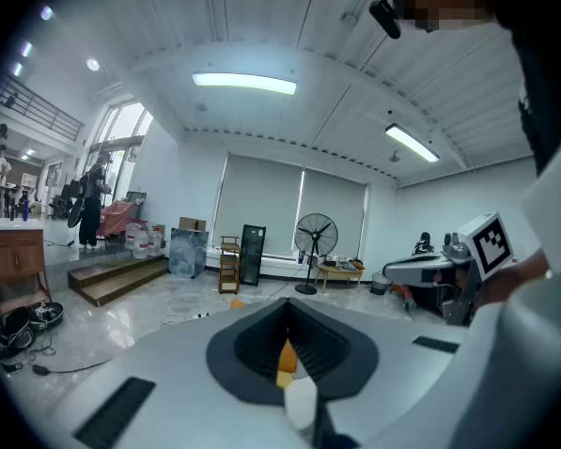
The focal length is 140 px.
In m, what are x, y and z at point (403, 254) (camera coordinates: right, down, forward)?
(3.110, 0.737, 2.850)

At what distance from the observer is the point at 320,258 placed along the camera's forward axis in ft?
9.589

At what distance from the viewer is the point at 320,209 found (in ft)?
10.417

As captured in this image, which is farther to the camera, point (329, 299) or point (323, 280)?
point (323, 280)

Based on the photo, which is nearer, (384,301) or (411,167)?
(384,301)

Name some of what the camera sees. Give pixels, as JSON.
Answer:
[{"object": "orange pillow", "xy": [287, 356]}]

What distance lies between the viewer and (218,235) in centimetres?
289.6

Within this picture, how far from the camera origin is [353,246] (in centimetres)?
327.3

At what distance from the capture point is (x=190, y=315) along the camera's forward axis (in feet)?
3.924

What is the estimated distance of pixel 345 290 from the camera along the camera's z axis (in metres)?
2.580

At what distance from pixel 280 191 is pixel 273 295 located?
2.106 meters

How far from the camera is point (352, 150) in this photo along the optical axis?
259.2 cm

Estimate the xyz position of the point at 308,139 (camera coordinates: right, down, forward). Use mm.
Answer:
(553, -1706, 2565)

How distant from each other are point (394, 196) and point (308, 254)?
9.840 ft

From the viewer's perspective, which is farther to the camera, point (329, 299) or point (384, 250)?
point (384, 250)

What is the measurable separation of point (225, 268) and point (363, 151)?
361.9cm

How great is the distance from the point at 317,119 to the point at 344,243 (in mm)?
2703

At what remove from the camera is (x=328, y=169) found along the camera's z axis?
3.111 meters
